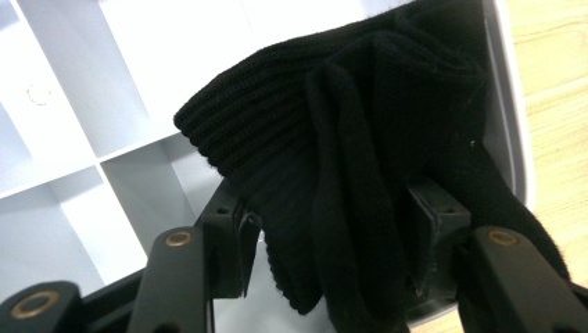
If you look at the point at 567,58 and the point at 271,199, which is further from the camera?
the point at 567,58

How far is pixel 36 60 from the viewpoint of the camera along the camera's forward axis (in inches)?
5.43

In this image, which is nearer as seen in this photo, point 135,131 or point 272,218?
point 272,218

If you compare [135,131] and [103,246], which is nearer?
[135,131]

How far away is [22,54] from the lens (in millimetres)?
137

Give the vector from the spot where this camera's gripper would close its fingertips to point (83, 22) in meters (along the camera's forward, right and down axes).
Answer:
(0.005, -0.093, -0.064)

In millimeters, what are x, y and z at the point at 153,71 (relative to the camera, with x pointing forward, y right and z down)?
(144, -68, -46)

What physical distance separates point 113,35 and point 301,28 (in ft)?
0.289

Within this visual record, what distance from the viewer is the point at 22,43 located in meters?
0.136

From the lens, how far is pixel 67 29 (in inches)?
4.17

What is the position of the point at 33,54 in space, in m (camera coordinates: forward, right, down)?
(0.137, -0.120, -0.051)

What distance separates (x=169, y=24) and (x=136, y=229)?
0.095 meters

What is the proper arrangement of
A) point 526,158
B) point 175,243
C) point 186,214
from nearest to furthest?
point 175,243 → point 526,158 → point 186,214

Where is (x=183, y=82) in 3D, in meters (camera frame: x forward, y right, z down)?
(0.146, -0.054, -0.041)

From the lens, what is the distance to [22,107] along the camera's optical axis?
142mm

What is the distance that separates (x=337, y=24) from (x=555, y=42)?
11.5 centimetres

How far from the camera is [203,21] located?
14.1 centimetres

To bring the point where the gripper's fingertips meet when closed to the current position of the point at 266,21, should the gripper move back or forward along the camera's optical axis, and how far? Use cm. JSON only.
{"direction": "forward", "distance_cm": 3.0}

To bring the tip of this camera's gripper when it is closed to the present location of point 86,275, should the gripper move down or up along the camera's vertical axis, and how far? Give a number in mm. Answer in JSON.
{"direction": "down", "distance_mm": 49}

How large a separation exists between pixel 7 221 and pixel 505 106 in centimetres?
19.4

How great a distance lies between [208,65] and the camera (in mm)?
146

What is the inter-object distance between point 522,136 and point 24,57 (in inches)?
8.09

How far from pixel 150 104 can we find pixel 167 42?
0.031 metres

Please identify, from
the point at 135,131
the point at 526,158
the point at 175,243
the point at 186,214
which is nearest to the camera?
the point at 175,243

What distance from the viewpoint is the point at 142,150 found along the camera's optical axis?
0.130 m

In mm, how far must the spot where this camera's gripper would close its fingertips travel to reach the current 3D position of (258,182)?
40

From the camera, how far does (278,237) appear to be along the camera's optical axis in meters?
0.077
